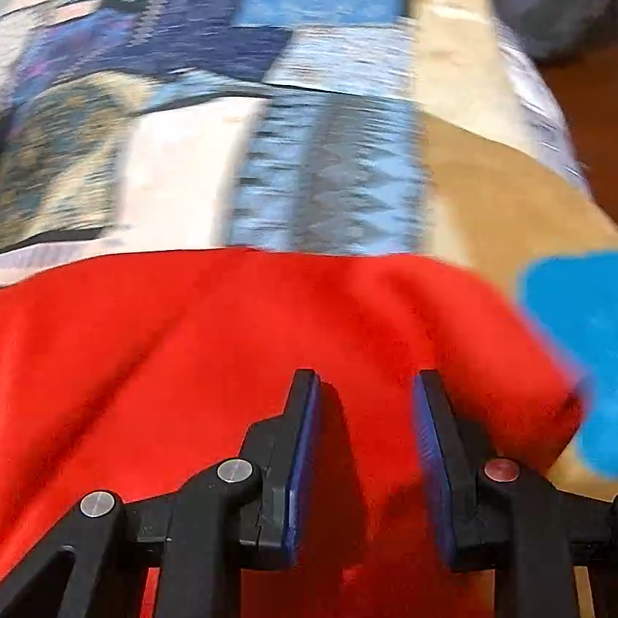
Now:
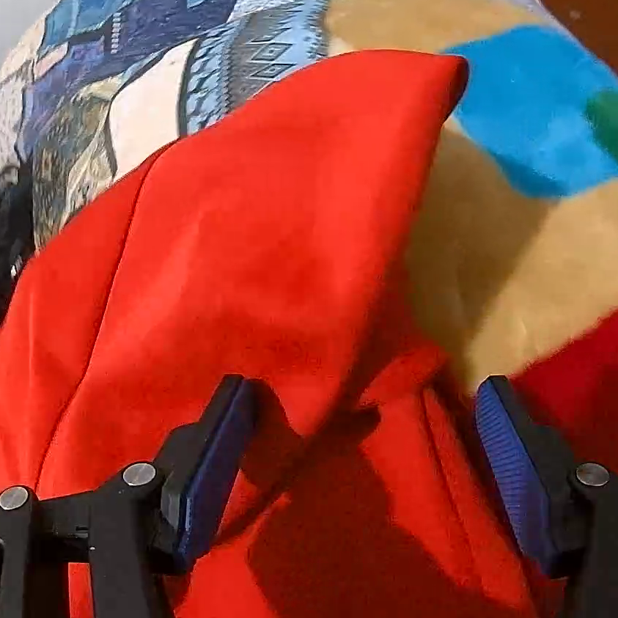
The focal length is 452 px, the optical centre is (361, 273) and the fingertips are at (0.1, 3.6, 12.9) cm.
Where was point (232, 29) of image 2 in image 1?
[310, 108]
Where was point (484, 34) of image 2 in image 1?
[577, 248]
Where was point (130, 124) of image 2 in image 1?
[155, 168]
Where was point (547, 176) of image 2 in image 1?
[611, 452]
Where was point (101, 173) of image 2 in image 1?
[100, 204]
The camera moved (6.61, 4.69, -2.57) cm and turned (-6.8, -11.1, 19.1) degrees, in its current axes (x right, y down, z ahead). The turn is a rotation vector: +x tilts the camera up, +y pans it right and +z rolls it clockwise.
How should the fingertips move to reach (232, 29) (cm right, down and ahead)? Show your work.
Match in image 1: (310, 108)
Lens distortion: too large to triangulate
Estimated depth ≈ 24.6 cm
Right of the camera ≈ -8.1 cm
Down from the camera ≈ -15.4 cm
From the fingertips = (right, down, depth) - fingertips = (-8.1, -15.4, 24.6) - (0.1, 3.6, 12.9) = (-8.2, -19.0, 11.7) cm
Between the fingers? no
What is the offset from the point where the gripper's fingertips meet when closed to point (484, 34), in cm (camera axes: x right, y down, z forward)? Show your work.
Match in image 1: (577, 248)
Lens distortion: large, but it has little effect on this depth
Corrected for the turn = (577, 248) rotated by (6.8, 11.1, -19.1) degrees = (669, 92)
Parallax in x = 669 - 484 = 185 px
Pixels from centre = 669 - 361 = 308 px
Depth = (focal length × move right - pixels from centre × move ahead) / parallax = (452 × 6.61 - 308 × (-2.57)) / 185 = (2987.72 - (-791.56)) / 185 = 3779.28 / 185 = 20.4 cm
Right of the camera ≈ 6.4 cm
Down from the camera ≈ -12.4 cm
From the fingertips = (right, down, depth) - fingertips = (6.4, -12.4, 20.4) - (0.1, 3.6, 12.9) = (6.3, -16.0, 7.5) cm
Between the fingers? no
